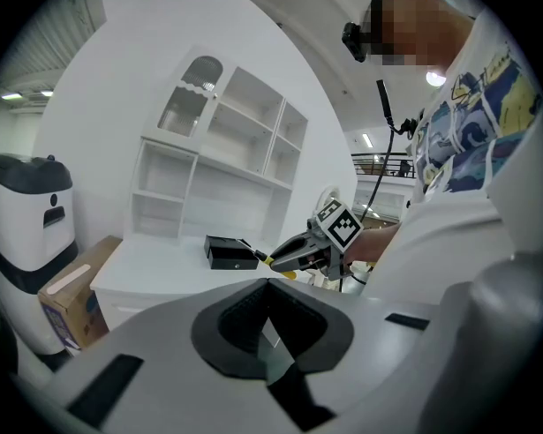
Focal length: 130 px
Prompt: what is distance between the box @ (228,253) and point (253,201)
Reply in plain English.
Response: They're about 52.1 cm apart.

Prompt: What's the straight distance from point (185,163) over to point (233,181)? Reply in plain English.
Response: Around 34.7 cm.

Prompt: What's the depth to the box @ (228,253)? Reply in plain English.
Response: Close to 66.6 cm.

